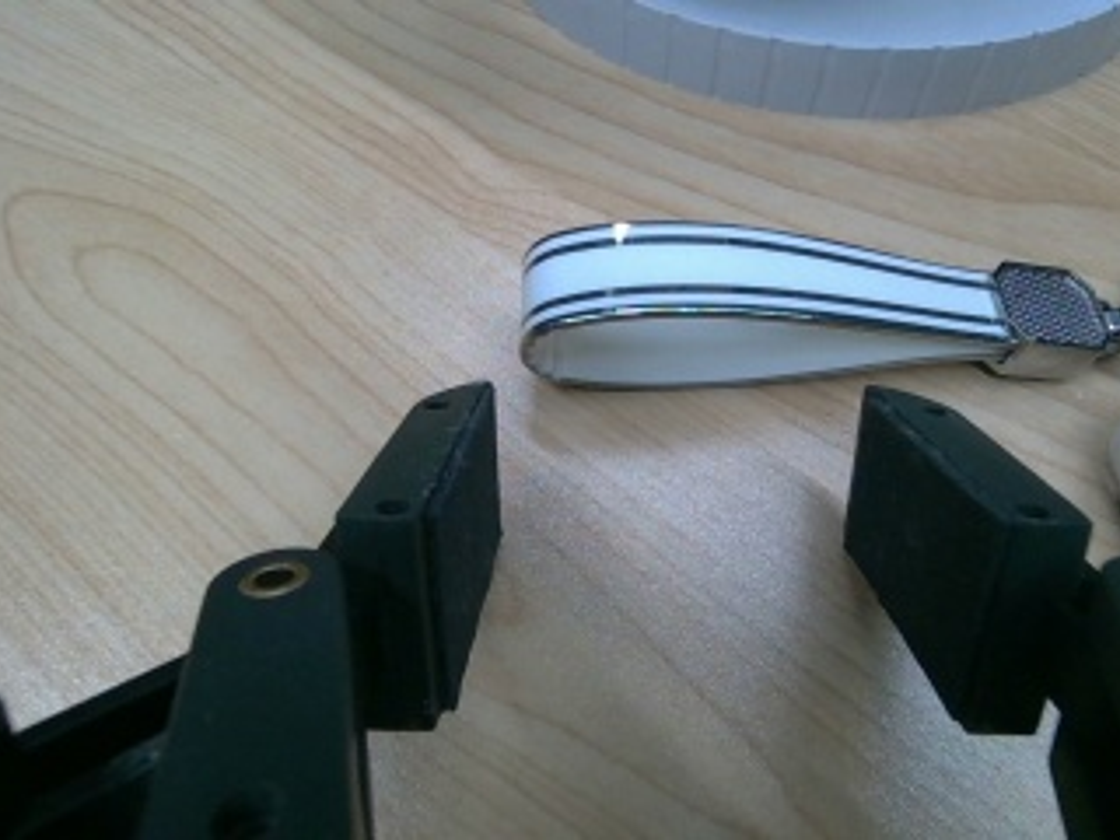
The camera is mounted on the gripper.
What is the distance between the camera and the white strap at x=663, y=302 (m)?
Roughly 0.103m.
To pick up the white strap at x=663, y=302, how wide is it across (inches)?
Roughly 0.9in.
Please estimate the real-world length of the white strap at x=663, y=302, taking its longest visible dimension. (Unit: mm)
Roughly 72mm.
